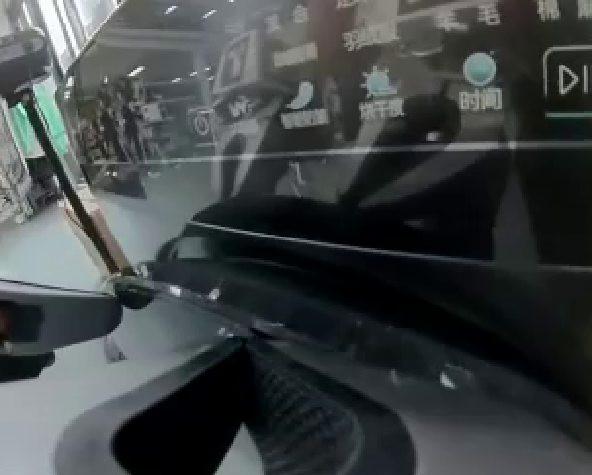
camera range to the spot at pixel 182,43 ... 114 millimetres
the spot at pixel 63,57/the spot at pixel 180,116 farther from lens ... the spot at pixel 63,57
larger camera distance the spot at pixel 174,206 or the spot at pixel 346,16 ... the spot at pixel 174,206
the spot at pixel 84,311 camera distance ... 129 millimetres
